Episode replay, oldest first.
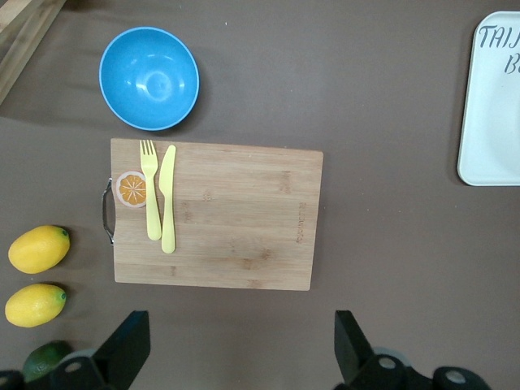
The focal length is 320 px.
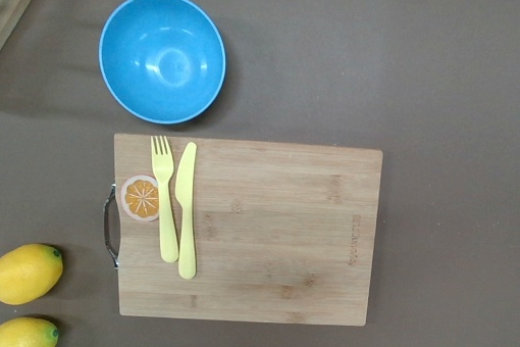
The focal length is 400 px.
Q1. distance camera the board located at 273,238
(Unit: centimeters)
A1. 50.7 cm.

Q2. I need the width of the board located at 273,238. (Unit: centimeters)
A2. 32.3 cm.

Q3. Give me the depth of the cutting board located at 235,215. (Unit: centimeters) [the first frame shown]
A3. 50.8 cm.

